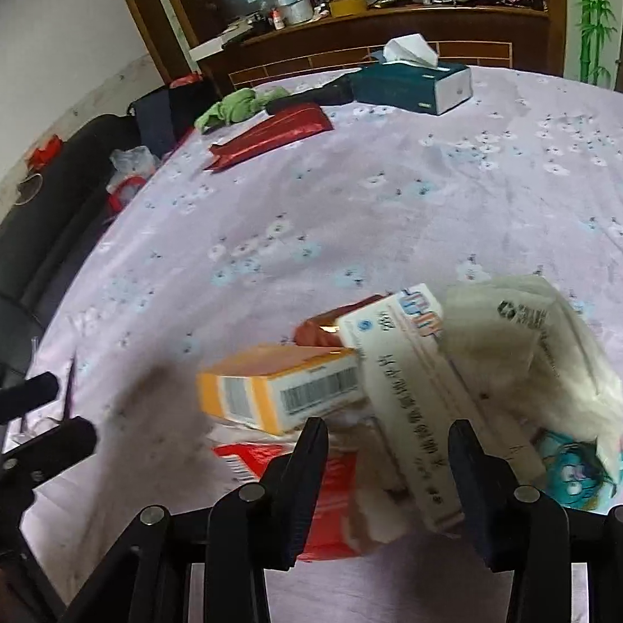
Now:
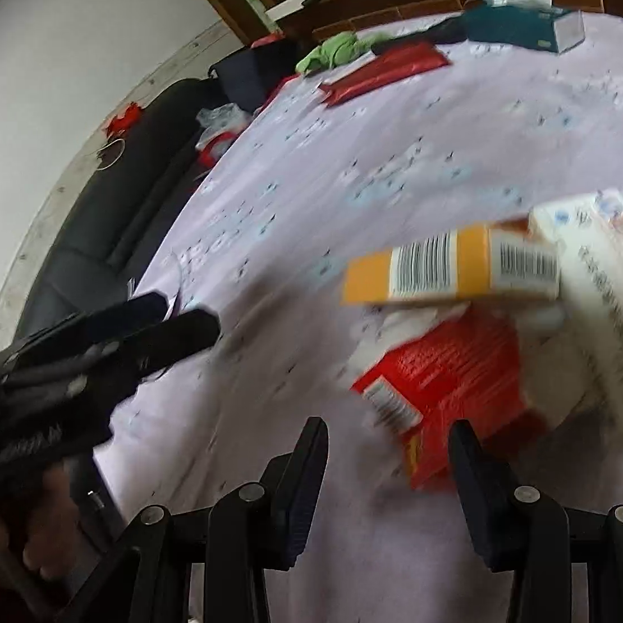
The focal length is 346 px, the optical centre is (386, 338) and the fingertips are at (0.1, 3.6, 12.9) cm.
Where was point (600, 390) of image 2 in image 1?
[407, 489]
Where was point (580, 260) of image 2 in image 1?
[378, 366]
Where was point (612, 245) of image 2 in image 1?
[412, 346]
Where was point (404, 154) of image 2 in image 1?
[265, 232]
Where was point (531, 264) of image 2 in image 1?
[322, 388]
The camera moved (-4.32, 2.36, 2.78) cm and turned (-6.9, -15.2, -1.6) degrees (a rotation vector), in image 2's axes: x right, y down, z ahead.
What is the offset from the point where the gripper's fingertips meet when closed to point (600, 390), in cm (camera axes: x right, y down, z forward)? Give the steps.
Same point in image 1: (407, 489)
Lens distortion: too large to triangulate
Depth ≈ 11.3 cm
Right of the camera ≈ 8.2 cm
Down from the camera ≈ 2.0 cm
Offset = (right, down, depth) − fingertips = (8.2, 2.0, 11.3) − (0.1, 3.6, 12.9) = (8.1, -1.6, -1.6) cm
If I closed now, would that point be between the fingertips? no
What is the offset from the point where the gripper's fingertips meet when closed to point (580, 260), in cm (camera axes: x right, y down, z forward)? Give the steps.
Same point in image 1: (378, 366)
Lens distortion: too large to triangulate
Depth ≈ 12.4 cm
Right of the camera ≈ 8.0 cm
Down from the camera ≈ -3.2 cm
Offset = (right, down, depth) − fingertips = (8.0, -3.2, 12.4) − (0.1, 3.6, 12.9) = (7.9, -6.8, -0.5) cm
If I closed now, would that point be between the fingertips? no
